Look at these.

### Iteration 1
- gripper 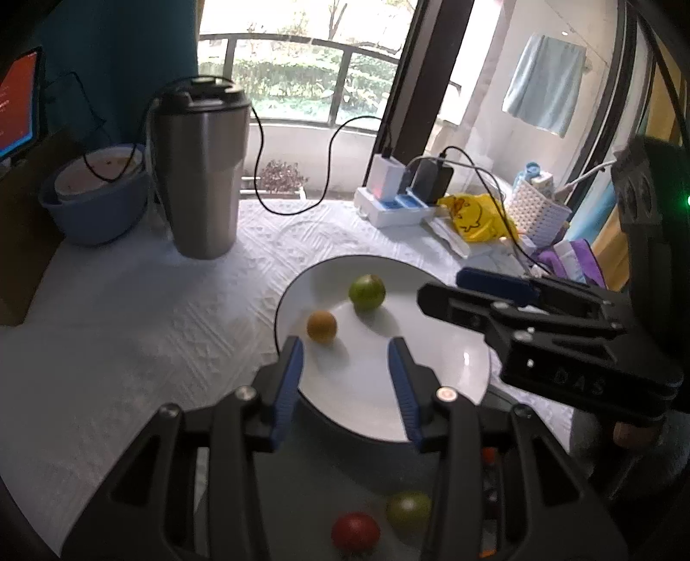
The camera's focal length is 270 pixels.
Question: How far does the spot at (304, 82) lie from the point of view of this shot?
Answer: 1430 millimeters.

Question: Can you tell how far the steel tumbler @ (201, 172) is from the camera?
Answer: 181 millimeters.

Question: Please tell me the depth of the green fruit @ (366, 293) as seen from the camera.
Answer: 221 millimeters.

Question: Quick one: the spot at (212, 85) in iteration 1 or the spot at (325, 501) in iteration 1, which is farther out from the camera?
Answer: The spot at (212, 85) in iteration 1.

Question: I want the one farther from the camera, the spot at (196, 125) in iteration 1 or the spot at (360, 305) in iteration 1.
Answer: The spot at (360, 305) in iteration 1.


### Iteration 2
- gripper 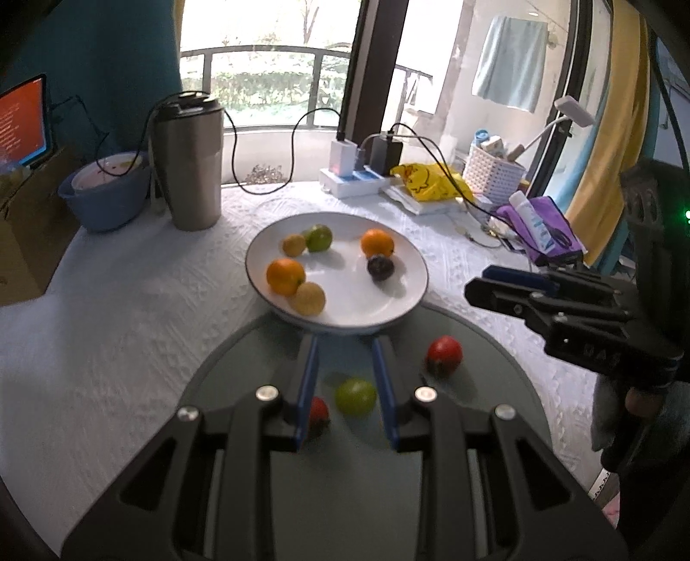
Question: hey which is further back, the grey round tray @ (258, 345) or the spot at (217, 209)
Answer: The spot at (217, 209).

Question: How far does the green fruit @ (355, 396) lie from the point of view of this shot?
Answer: 160 millimeters.

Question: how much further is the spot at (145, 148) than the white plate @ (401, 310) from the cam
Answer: 70 millimeters.

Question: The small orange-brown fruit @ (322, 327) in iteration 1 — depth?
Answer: 190 millimeters.

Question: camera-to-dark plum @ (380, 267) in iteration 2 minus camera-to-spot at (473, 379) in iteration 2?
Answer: 53 millimeters.


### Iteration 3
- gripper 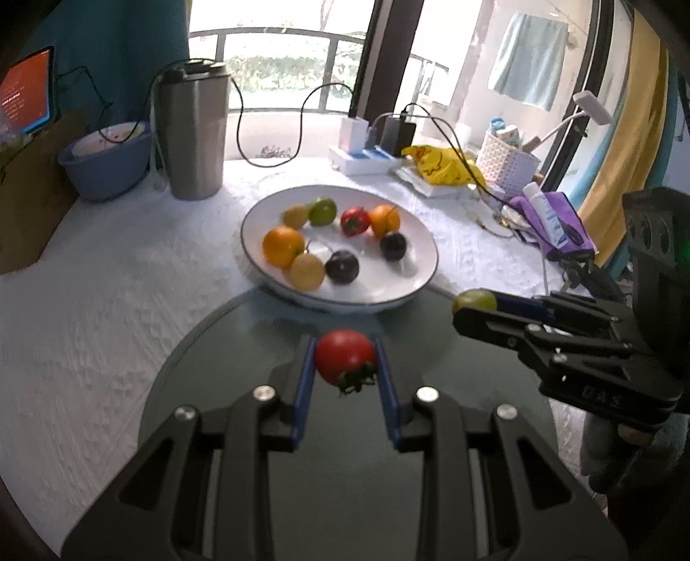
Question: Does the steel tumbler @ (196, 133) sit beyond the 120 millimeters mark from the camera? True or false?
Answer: True.

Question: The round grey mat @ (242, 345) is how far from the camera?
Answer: 169 millimeters.

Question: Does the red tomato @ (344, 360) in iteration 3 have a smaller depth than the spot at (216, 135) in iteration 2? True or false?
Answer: True.

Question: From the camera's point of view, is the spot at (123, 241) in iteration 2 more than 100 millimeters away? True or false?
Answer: True.

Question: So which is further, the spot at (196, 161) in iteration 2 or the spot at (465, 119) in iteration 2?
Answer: The spot at (465, 119) in iteration 2.

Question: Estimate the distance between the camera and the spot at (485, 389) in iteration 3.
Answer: 174 millimeters.

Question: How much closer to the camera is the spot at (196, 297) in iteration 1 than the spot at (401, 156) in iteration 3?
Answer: 208 millimeters.

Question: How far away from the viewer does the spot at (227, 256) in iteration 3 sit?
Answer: 228 millimeters.

